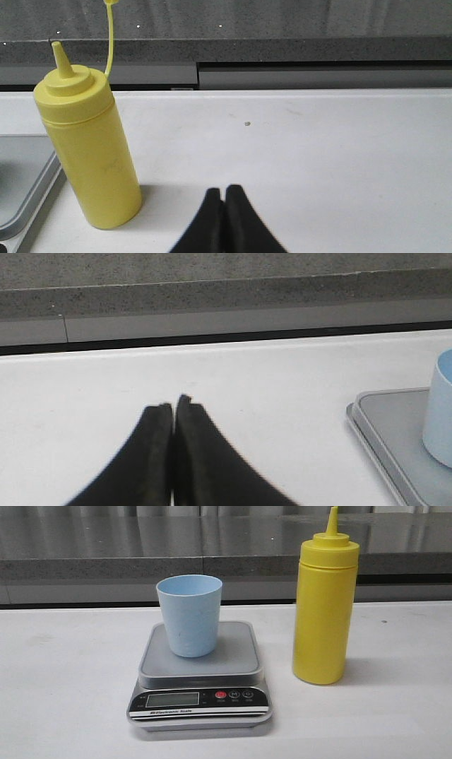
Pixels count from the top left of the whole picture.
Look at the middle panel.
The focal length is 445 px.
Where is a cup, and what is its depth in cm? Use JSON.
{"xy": [446, 422], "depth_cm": 35.5}
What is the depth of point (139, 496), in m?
0.07
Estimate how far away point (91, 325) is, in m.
0.58
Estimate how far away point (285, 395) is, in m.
0.51
